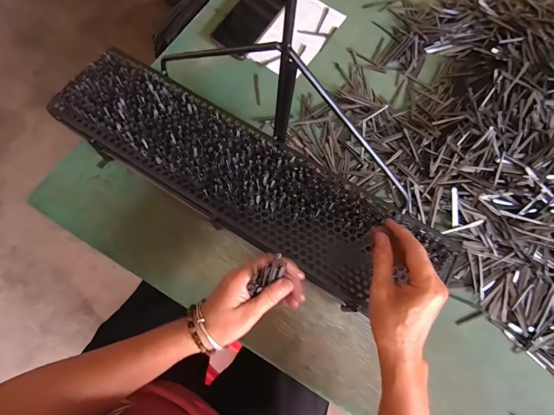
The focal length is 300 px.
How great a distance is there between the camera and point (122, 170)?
1.585ft

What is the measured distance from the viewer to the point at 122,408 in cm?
34.4

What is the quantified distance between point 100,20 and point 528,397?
195.1 cm

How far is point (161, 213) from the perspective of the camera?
0.467 metres

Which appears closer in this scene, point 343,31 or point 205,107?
point 205,107

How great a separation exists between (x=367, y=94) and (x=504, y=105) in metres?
0.219

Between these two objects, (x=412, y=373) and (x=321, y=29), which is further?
(x=321, y=29)

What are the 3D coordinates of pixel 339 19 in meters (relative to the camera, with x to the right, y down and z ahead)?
(0.126, -0.382, 0.616)

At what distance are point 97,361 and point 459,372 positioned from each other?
1.499 feet

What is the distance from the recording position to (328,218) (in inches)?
16.09

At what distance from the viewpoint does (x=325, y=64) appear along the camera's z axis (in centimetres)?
57.8

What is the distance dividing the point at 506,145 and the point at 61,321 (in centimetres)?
131.5

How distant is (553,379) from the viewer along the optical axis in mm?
425

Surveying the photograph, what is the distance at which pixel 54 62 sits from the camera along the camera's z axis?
1.430 m

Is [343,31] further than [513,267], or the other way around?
[343,31]

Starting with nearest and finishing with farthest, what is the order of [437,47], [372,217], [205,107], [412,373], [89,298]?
[412,373] < [372,217] < [205,107] < [437,47] < [89,298]

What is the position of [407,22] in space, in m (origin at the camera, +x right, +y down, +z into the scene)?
(0.261, -0.371, 0.610)

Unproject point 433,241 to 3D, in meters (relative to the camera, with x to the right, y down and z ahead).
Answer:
(0.206, 0.044, 0.401)

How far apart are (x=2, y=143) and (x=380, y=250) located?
1431 mm

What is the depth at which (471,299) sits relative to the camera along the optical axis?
0.450 meters

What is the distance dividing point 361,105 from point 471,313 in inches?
14.76

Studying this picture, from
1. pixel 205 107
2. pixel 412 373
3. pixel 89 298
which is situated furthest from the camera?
pixel 89 298

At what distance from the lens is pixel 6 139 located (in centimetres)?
114.5
